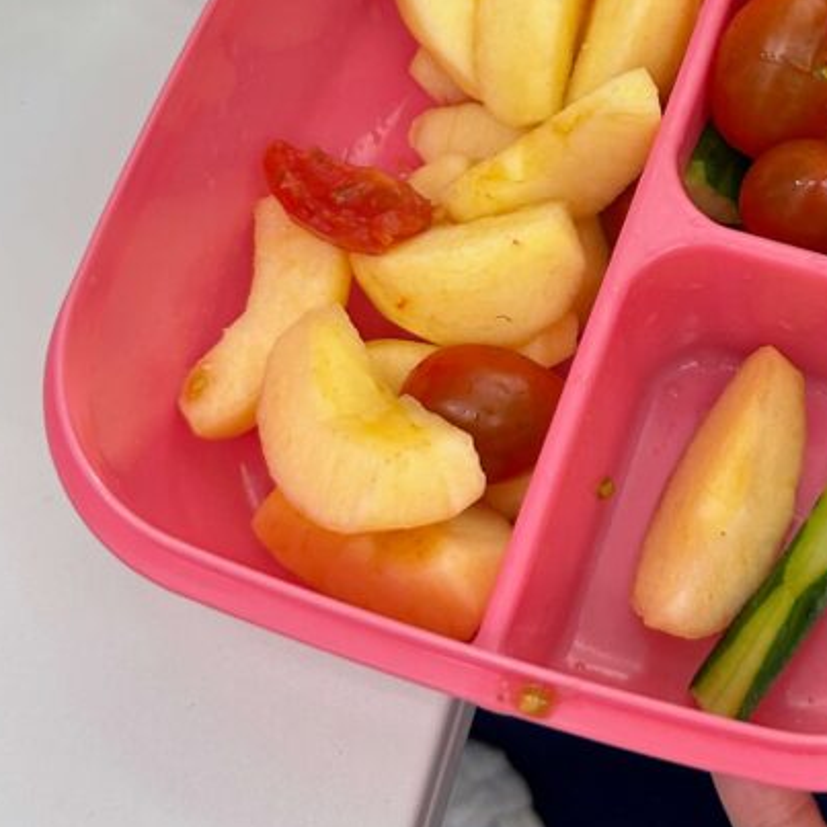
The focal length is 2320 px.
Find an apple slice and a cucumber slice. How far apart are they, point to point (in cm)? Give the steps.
Apple slice: at (725, 503), depth ≈ 36.7 cm
Cucumber slice: at (819, 557), depth ≈ 36.8 cm
Difference in the image plane ≈ 1.7 cm
Depth difference = 36.8 − 36.7 = 0.1 cm
Total distance = √(difference in the image plane² + depth difference²) = √(1.7² + 0.1²) = 1.7 cm
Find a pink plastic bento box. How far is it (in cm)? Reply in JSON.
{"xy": [653, 296], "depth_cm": 38.5}
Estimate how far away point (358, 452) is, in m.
0.35
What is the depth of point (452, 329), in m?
0.38
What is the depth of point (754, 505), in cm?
37.1
